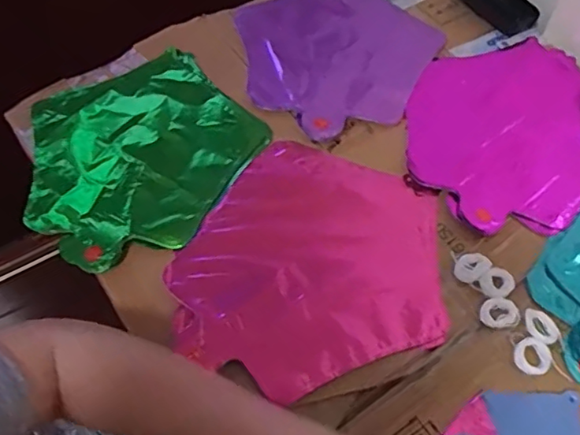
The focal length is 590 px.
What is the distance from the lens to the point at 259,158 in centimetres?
59.2

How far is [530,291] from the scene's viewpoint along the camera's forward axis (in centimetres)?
51.4

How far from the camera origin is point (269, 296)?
508 millimetres

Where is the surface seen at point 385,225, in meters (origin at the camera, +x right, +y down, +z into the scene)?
(0.089, 0.008, 0.544)

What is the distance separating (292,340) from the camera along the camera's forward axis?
48.8 cm

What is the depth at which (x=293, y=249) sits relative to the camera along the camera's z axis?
533mm

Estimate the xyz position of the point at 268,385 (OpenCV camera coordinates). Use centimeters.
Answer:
(-1.7, 13.5, 47.2)

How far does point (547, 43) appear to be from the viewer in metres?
0.697

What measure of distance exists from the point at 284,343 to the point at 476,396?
0.158 metres

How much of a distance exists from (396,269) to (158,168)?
0.254 metres

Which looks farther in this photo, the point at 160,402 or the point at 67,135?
the point at 67,135

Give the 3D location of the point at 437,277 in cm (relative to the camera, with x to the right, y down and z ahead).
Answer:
(13.0, 5.3, 51.8)

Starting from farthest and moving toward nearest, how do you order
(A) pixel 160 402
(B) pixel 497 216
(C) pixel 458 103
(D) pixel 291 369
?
(C) pixel 458 103
(B) pixel 497 216
(D) pixel 291 369
(A) pixel 160 402

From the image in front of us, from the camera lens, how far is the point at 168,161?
0.589 metres

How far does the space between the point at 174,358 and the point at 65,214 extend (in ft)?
0.739

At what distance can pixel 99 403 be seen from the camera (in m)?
0.403

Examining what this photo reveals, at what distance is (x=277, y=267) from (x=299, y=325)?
2.25 inches

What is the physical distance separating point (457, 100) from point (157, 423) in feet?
1.464

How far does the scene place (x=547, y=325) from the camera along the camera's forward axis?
494 mm

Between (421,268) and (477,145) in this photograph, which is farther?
(477,145)

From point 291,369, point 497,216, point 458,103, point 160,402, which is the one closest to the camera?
point 160,402

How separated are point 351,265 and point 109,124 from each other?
298 mm

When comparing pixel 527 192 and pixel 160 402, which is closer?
pixel 160 402
